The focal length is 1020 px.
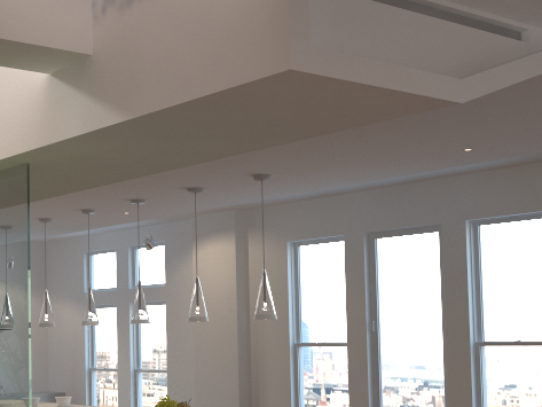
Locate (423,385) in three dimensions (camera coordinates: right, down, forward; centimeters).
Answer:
(129, 156, 881)

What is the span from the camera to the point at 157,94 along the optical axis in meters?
3.77

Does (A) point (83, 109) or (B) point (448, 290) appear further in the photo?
(B) point (448, 290)

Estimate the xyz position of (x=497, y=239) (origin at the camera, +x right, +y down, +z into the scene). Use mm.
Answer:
(1806, 294, 8445)

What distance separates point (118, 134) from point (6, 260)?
1089 millimetres

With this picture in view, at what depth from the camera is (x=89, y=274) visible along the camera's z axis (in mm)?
12618

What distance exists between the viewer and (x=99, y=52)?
4.08 meters

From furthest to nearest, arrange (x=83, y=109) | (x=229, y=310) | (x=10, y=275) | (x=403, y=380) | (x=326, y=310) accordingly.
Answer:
(x=229, y=310) → (x=326, y=310) → (x=403, y=380) → (x=10, y=275) → (x=83, y=109)

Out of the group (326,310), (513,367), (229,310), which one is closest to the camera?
(513,367)

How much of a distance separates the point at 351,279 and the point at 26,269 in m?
5.07

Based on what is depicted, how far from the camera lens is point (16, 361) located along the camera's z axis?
4704mm

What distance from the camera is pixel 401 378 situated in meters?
8.98

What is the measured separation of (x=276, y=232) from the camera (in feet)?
33.2

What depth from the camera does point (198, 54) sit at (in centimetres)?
361

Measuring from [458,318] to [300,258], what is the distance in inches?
78.8

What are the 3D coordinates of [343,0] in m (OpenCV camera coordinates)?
(0.25, -0.71, 3.68)

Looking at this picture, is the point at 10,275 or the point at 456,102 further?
the point at 10,275

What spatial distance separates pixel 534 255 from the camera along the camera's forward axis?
820 cm

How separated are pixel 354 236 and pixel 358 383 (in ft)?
4.35

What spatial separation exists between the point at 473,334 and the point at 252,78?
18.2 ft

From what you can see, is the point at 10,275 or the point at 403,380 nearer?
the point at 10,275

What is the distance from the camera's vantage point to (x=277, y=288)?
10059 mm

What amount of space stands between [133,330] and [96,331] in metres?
0.88
